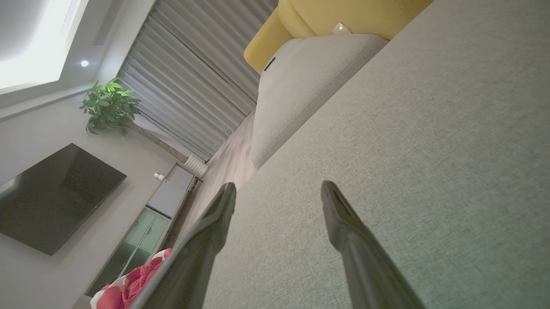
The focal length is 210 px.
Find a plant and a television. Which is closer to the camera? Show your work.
Plant: pixel (110, 105), depth ~ 292.3 cm
Television: pixel (52, 197), depth ~ 200.8 cm
Comparison: 200.8 < 292.3
Closer: television
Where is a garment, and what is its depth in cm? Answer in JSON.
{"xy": [129, 285], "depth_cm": 44.0}
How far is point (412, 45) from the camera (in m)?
0.297
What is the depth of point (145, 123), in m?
3.880
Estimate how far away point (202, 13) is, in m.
3.136
